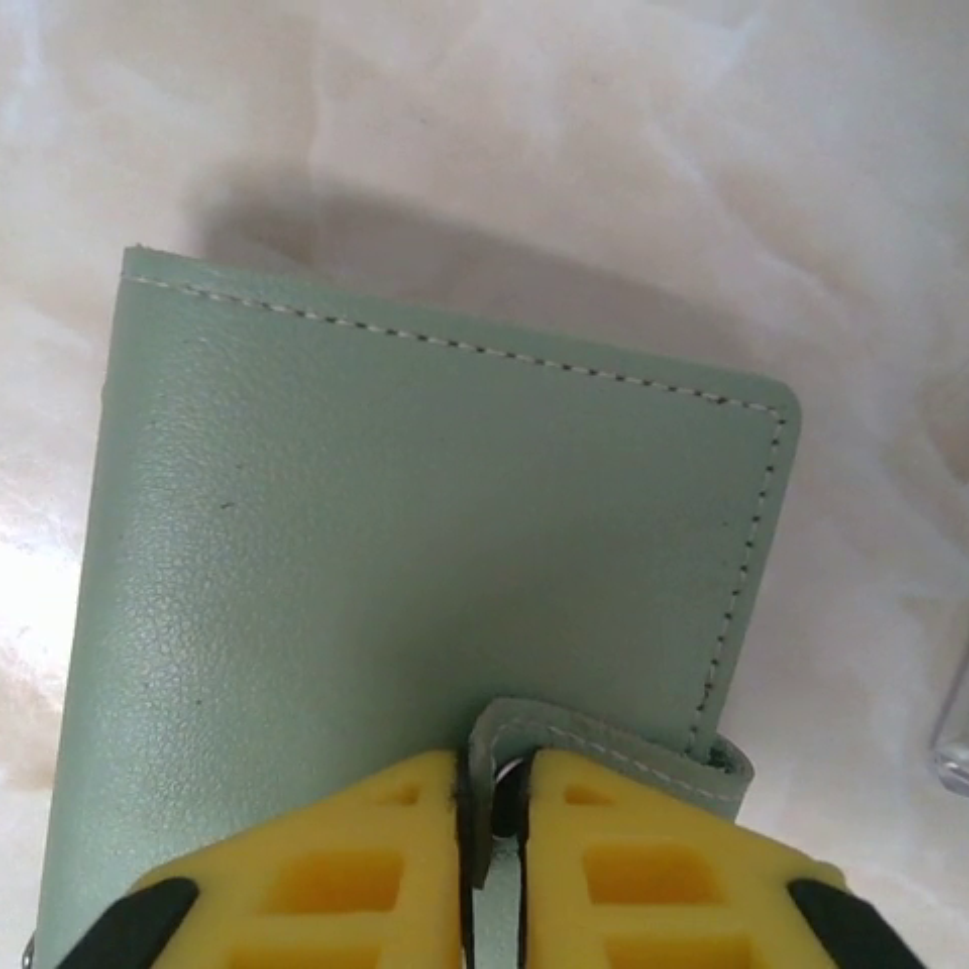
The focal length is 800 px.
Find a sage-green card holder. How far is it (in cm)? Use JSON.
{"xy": [380, 519], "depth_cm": 8.4}
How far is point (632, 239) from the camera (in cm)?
9.3
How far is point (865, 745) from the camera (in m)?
0.110
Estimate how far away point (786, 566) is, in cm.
10.3
